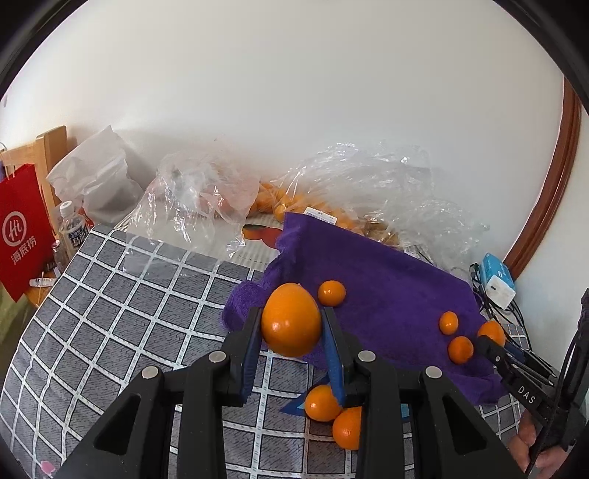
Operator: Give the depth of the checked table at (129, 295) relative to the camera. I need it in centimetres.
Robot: 20.7
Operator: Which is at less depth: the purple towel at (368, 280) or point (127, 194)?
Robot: purple towel at (368, 280)
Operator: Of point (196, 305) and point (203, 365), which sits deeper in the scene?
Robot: point (196, 305)
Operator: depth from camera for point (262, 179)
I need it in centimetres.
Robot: 42.3
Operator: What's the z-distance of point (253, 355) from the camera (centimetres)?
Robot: 8.5
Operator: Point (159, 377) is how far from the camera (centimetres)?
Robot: 6.2
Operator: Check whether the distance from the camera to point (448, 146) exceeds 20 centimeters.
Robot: yep
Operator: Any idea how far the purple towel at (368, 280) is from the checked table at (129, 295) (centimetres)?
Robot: 31.8
